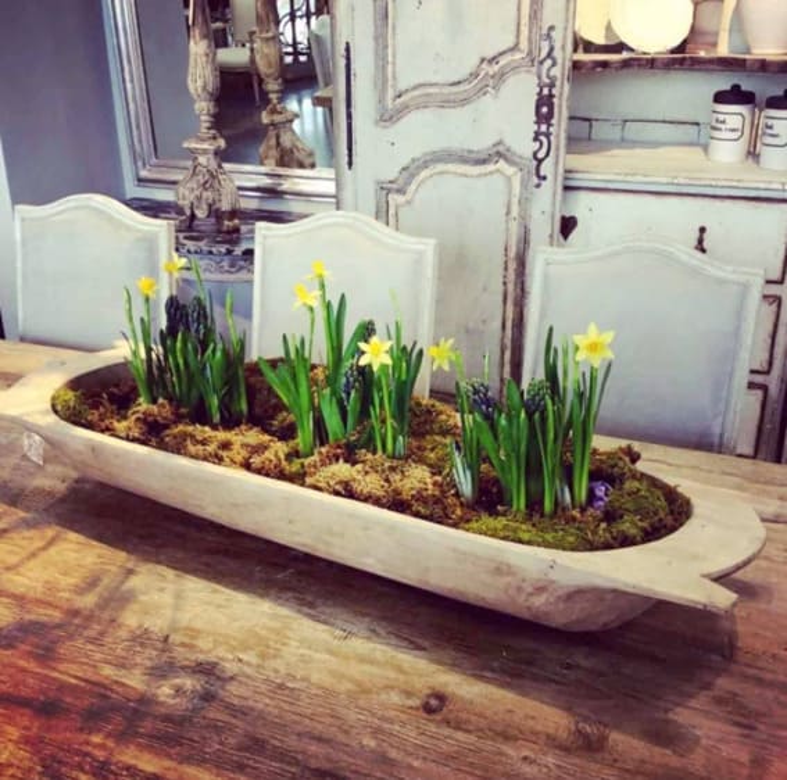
- Estimate how far from the lens the labeled canister @ (732, 124) is. Measure in m. No need to be exact. Answer in JSON.
- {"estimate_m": 3.3}
- Distance of the distressed white chair @ (654, 336) relative to the labeled canister @ (732, 124) (m)? No need to be exact. Answer in JSON.
- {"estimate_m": 1.1}
- What's the depth to the distressed white chair @ (654, 336) (m)? No need to be exact. Answer in JSON.
- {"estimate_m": 2.4}
